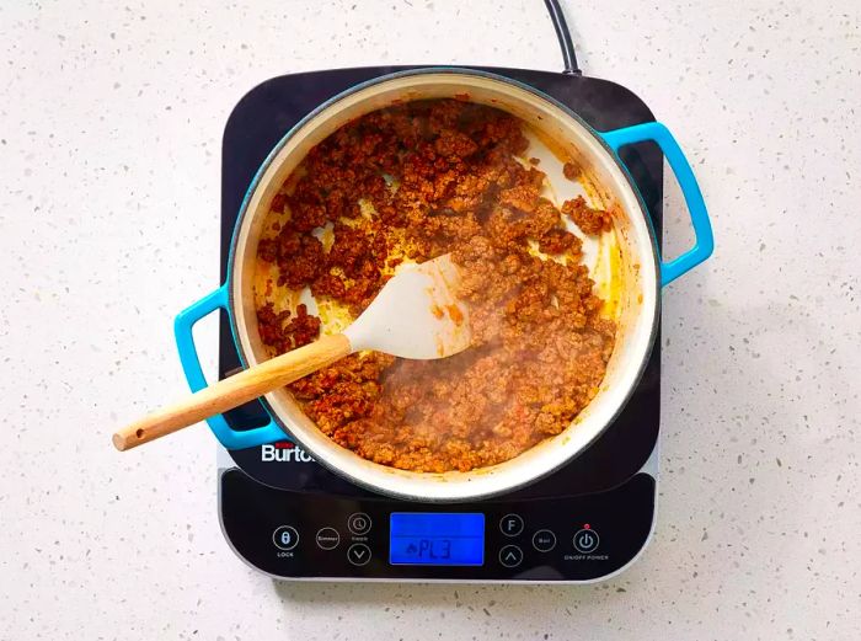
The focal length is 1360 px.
Tip to tip, the cooktop control panel at (438, 535) measures about 0.300 m.
To fit around the pot rim at (563, 111), the fingers should spread 0.279 m.
The pot rim at (563, 111) appears at a camera distance of 0.882 m.
Between the cooktop control panel at (438, 535) and the wooden spatula handle at (234, 390), the nearer to the camera turns out to be the wooden spatula handle.
The ground beef at (501, 284) is at a depth of 0.956 m.
The cooking pot at (629, 276) is at a depth of 0.952 m.
Edge to edge, the cooking pot at (629, 276) spans 0.285 m.
Side to side, the width of the ground beef at (501, 284) is about 0.253 m.
